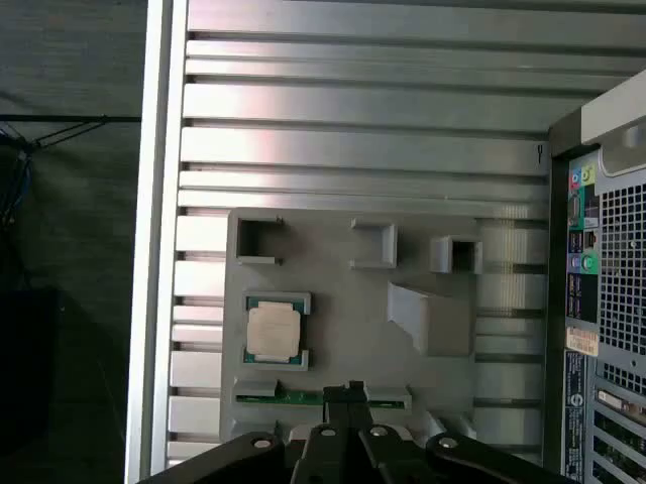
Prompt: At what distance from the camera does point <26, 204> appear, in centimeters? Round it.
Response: I'd estimate 122 centimeters.

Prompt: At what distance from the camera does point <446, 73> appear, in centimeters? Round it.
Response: I'd estimate 36 centimeters.

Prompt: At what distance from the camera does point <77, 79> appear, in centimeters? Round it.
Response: I'd estimate 124 centimeters.

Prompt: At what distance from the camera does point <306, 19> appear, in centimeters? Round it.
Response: I'd estimate 36 centimeters.

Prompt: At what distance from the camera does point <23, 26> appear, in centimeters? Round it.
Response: I'd estimate 125 centimeters.

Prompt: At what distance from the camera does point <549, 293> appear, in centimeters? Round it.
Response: I'd estimate 34 centimeters.

